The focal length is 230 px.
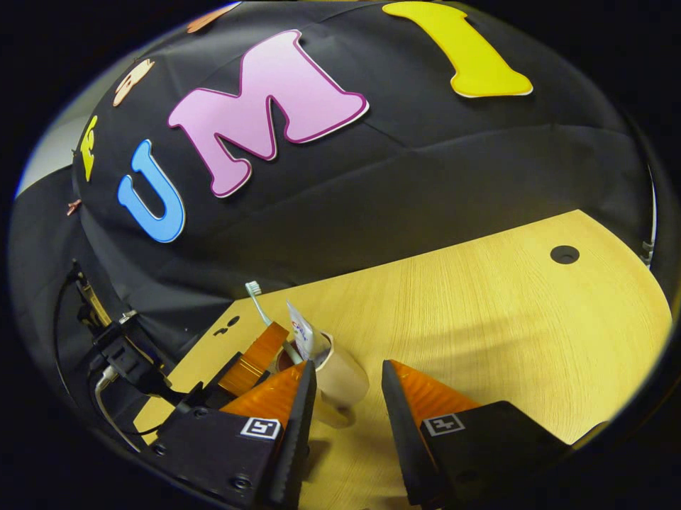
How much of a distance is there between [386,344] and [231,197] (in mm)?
425

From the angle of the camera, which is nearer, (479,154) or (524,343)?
(524,343)

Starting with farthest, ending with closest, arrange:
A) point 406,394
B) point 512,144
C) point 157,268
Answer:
point 157,268, point 512,144, point 406,394

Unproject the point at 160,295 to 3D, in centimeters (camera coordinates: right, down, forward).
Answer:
(-75.9, 18.4, 72.3)

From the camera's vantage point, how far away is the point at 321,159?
0.34m

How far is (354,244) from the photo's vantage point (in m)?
0.47

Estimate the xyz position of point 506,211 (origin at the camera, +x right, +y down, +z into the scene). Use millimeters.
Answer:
(306, -94, 333)

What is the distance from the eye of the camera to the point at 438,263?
0.40 m

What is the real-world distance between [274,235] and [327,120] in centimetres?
29.3

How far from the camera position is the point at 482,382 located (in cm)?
16.0

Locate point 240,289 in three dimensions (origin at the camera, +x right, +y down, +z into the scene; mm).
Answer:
(-333, 129, 700)

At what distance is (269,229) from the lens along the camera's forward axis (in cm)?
47.1

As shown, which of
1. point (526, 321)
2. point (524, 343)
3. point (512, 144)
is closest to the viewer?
point (524, 343)

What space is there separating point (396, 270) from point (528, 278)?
0.26 m

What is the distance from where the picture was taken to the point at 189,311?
0.78 metres

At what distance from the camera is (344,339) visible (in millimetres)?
345

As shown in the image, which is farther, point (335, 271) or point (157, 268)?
point (157, 268)

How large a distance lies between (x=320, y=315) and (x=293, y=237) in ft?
0.64

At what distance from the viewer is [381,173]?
347mm

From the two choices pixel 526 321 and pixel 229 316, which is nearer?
pixel 526 321

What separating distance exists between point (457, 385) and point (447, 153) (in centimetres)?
35.9

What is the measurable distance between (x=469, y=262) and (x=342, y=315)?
0.832ft

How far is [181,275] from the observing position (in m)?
0.66
